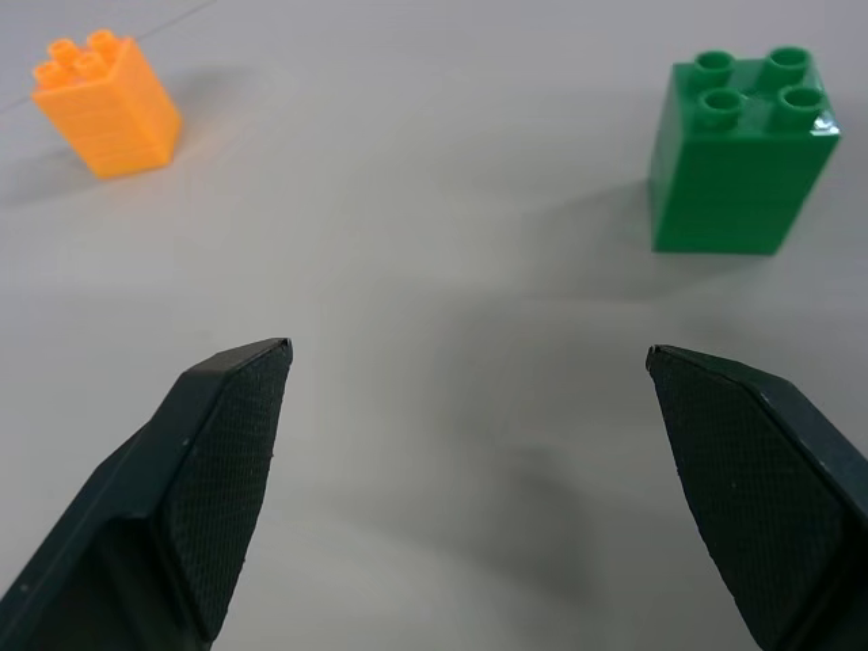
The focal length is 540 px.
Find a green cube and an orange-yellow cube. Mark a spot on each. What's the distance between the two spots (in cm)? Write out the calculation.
Green cube: pixel (742, 152), depth ≈ 12.1 cm
Orange-yellow cube: pixel (107, 103), depth ≈ 19.3 cm
Difference in the image plane ≈ 19.4 cm
Depth difference = 19.3 - 12.1 = 7.2 cm
Distance = sqrt(difference in the image plane^2 + depth difference^2) = sqrt(19.4^2 + 7.2^2) = 20.7 cm
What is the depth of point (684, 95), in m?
0.128
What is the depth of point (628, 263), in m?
0.144
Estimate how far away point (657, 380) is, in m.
0.097
